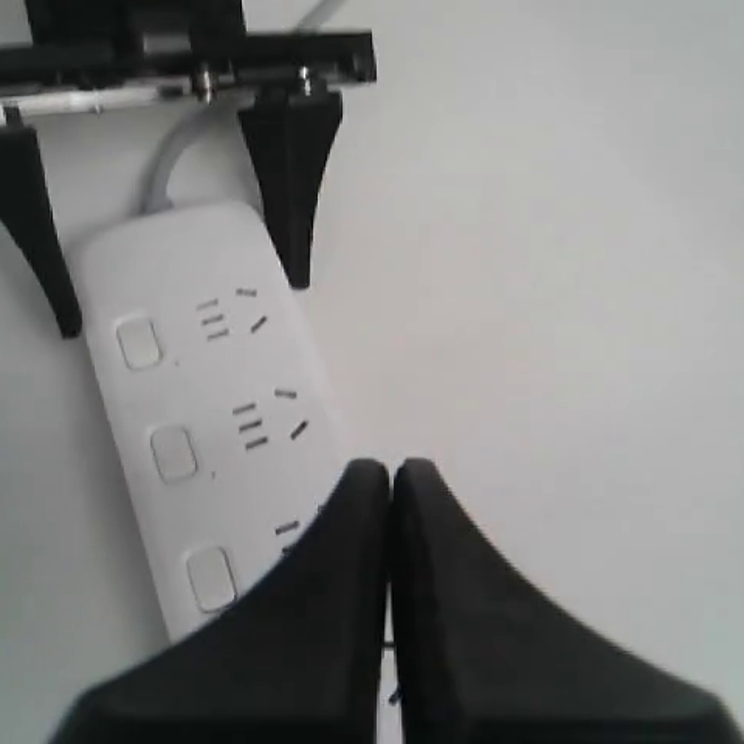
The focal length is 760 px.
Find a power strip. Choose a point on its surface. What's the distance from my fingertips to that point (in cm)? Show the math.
Where the fingertips would meet: pixel (389, 554), depth ≈ 12.0 cm
Power strip: pixel (234, 450), depth ≈ 24.3 cm
Forward = object depth − fingertip depth = 24.3 − 12.0 = 12.3 cm
Right of the fingertips ≈ -4.8 cm
Down from the fingertips ≈ 0.2 cm
Straight-line distance = √(forward² + right² + down²) = √(12.3² + (-4.8)² + 0.2²) = 13.2 cm
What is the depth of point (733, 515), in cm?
27.3
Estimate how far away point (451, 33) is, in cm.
35.3
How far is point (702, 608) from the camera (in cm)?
25.9
